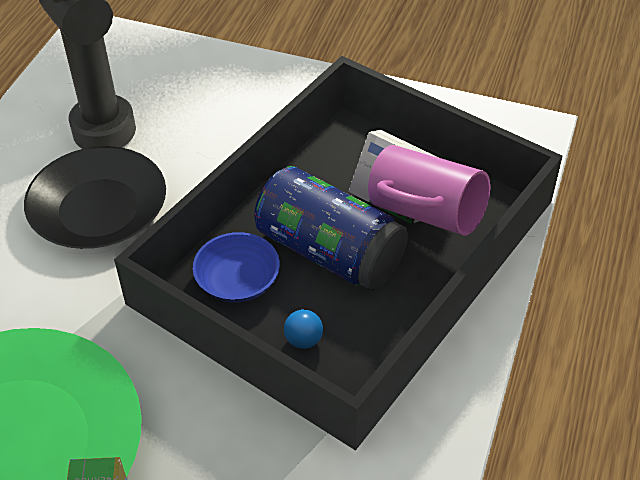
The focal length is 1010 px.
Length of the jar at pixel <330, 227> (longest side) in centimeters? 16.5 cm or so.
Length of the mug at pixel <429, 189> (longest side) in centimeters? 12.8 cm or so.
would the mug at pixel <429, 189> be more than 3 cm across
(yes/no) Yes
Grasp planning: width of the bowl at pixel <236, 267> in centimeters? Around 9.2 cm, I'd say.
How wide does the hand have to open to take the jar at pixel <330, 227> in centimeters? 8.1 cm
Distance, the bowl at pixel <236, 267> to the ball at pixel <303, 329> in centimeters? Close to 13.4 cm.
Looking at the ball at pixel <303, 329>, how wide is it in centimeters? The ball at pixel <303, 329>: about 3.8 cm.
